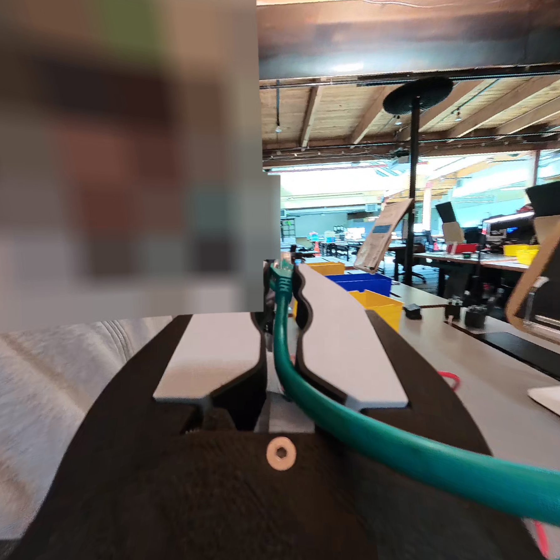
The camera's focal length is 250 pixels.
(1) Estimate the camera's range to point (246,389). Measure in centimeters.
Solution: About 7.0 cm
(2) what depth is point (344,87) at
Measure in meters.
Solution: About 4.148 m
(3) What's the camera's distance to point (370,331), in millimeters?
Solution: About 86 mm
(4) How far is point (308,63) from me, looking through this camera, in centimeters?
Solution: About 213.8 cm
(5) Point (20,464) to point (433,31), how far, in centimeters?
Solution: About 323.7 cm
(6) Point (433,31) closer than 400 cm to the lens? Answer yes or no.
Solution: Yes
